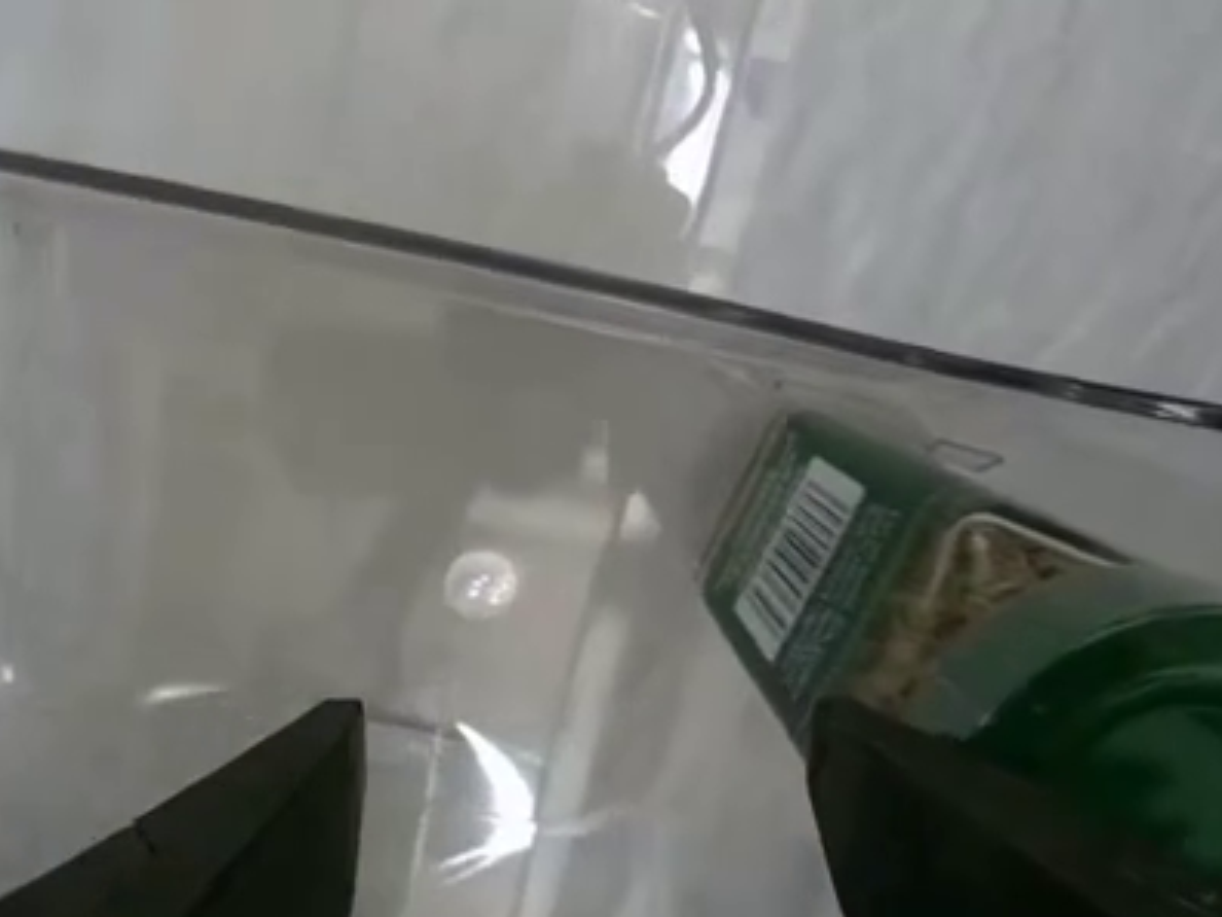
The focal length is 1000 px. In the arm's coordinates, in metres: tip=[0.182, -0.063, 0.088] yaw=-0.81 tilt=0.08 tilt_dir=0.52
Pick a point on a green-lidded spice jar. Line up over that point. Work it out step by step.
Green-lidded spice jar: pixel (1090, 649)
Going straight down, the gripper lands at: (542, 532)
Error right in the image ≈ 0.049 m
Error up in the image ≈ 0.013 m, after correcting for the viewing angle (in raw pixels, the point is below the landing spot)
Image right, in the arm's axes = (cos(yaw), sin(yaw)) = (cos(-0.81), sin(-0.81)) = (0.689, -0.724)
Image up, in the arm's axes = (-sin(yaw), cos(yaw)) = (0.724, 0.689)
Move = error right · image right + error up · image up = 0.049 · (0.689, -0.724) + 0.013 · (0.724, 0.689) = (0.043, -0.027) m
New position = tip + move = (0.182, -0.063) + (0.043, -0.027) = (0.225, -0.090) m
Distance to move = √(0.043² + (-0.027)²) = 0.051 m
Lined up before the move (within 0.02 m)? 0.051 ≥ 0.02, so no
